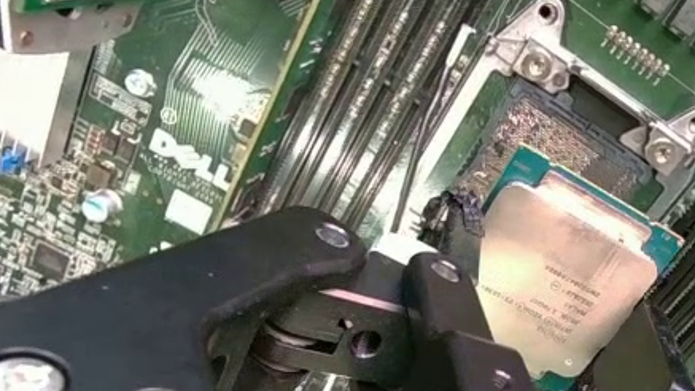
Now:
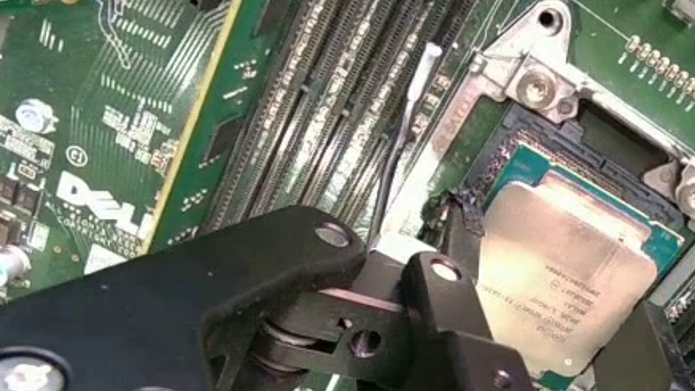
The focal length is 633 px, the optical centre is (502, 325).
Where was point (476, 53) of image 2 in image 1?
[490, 37]
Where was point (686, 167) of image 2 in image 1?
[653, 129]
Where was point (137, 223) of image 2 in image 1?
[213, 172]
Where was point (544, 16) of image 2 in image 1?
[543, 9]
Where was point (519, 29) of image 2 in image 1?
[523, 19]
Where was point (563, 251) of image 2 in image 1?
moved
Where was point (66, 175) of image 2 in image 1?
[158, 131]
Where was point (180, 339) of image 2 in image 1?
on the gripper
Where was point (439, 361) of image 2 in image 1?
on the gripper
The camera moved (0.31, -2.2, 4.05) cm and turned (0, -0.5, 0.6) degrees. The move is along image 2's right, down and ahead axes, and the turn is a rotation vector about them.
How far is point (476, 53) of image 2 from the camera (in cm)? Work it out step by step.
Match in image 1: (490, 37)
Lens distortion: small
With the camera's turn undone = (490, 37) rotated by (0, 0.5, -0.6) degrees = (493, 37)
Parallax in x = 493 - 476 = 17 px
Pixels from centre = 493 - 502 = -9 px
Depth = (focal length * move right - pixels from centre * move ahead) / parallax = (633 * 0.31 - (-9) * 4.05) / 17 = (196.23 - (-36.45)) / 17 = 232.68 / 17 = 13.7 cm
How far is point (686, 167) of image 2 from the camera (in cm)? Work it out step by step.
Match in image 1: (653, 129)
Lens distortion: small
With the camera's turn undone = (653, 129) rotated by (0, 0.5, -0.6) degrees = (657, 127)
Parallax in y = 127 - 167 = -40 px
Pixels from centre = 127 - 325 = -198 px
Depth = (focal length * move down - pixels from centre * move ahead) / parallax = (633 * (-2.2) - (-198) * 4.05) / (-40) = (-1392.6 - (-801.9)) / (-40) = -590.7 / (-40) = 14.8 cm
